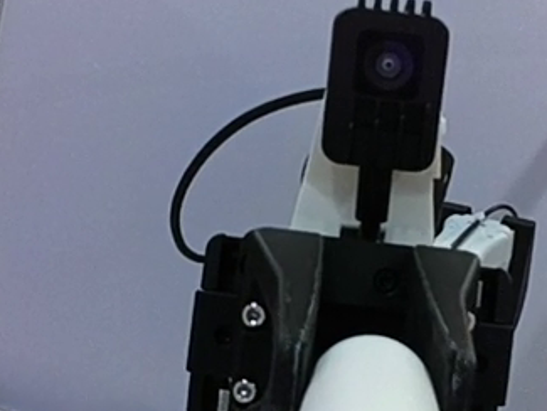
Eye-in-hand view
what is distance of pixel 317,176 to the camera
About 18.6 cm.
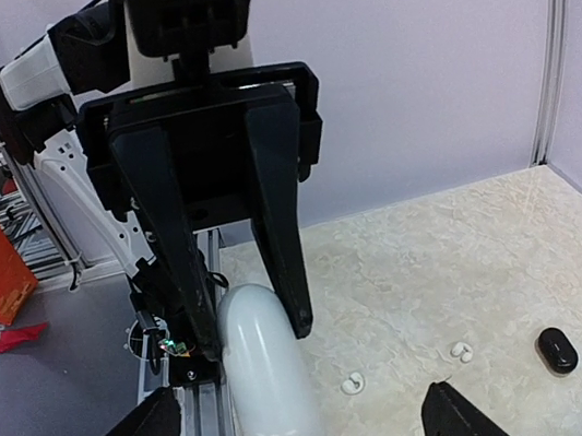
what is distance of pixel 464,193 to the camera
About 65.3 cm.
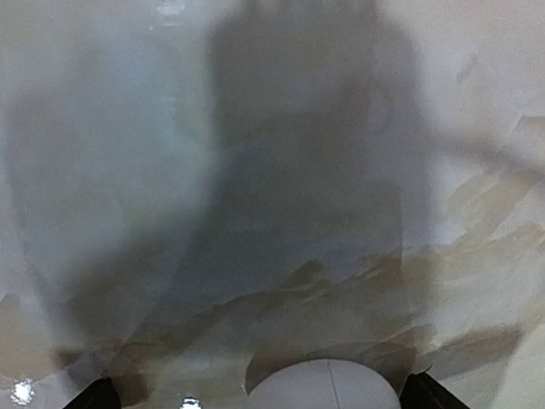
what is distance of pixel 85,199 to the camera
About 7.2 cm.
